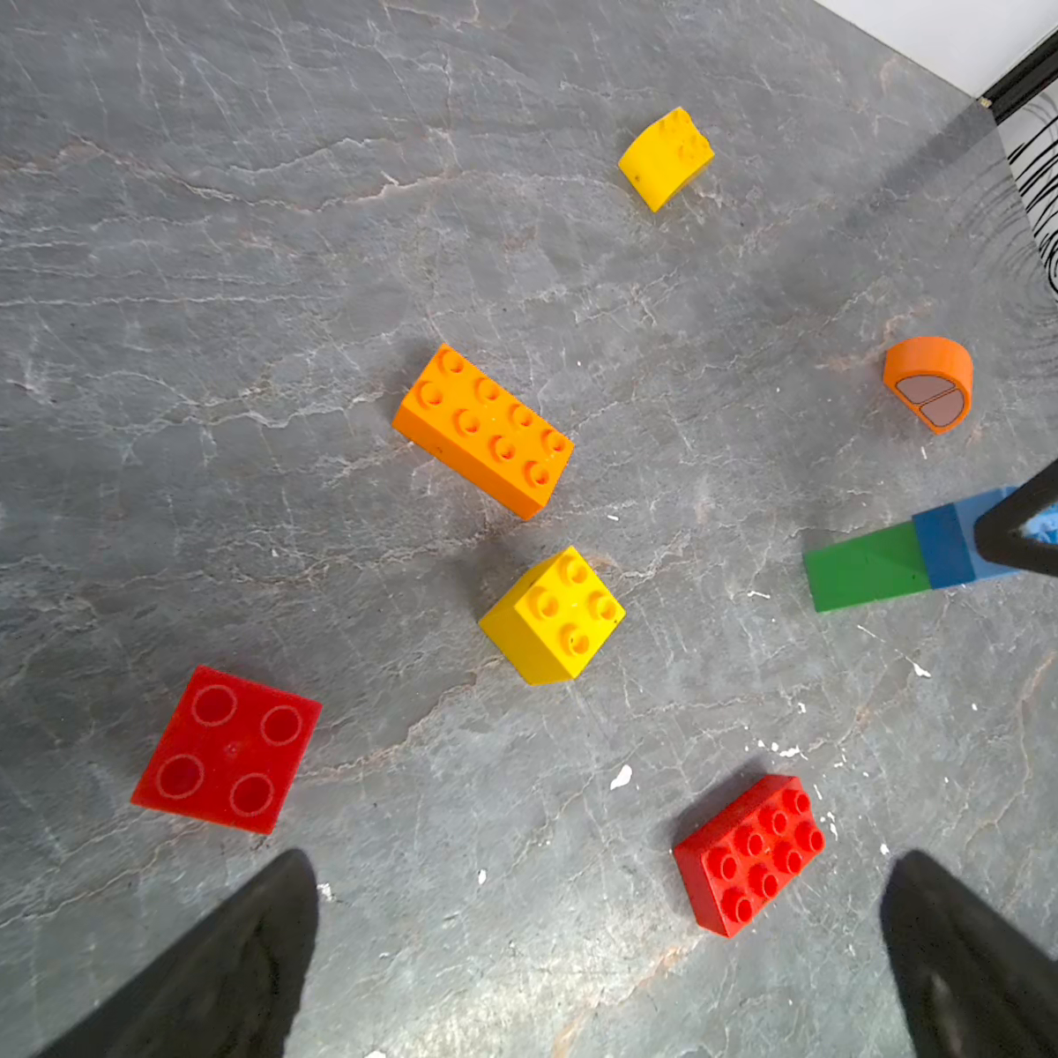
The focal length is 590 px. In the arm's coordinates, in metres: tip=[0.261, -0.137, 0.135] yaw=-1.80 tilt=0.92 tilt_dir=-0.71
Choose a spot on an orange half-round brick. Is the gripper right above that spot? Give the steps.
Orange half-round brick: pixel (927, 383)
Going straight down, the gripper lands at: (411, 802)
Error right in the picture ≈ 0.317 m
Error up in the picture ≈ 0.237 m
Picture right, in the arm's axes = (cos(yaw), sin(yaw)) = (cos(-1.80), sin(-1.80)) = (-0.227, -0.974)
Picture up, in the arm's axes = (-sin(yaw), cos(yaw)) = (0.974, -0.227)
Move = error right × picture right + error up × picture up = 0.317 × (-0.227, -0.974) + 0.237 × (0.974, -0.227) = (0.159, -0.363) m
Goal = tip + move = (0.261, -0.137) + (0.159, -0.363) = (0.420, -0.500) m
Length of the move = √(0.159² + (-0.363)²) = 0.396 m
Lined up (within 0.02 m)? 0.396 ≥ 0.02, so no
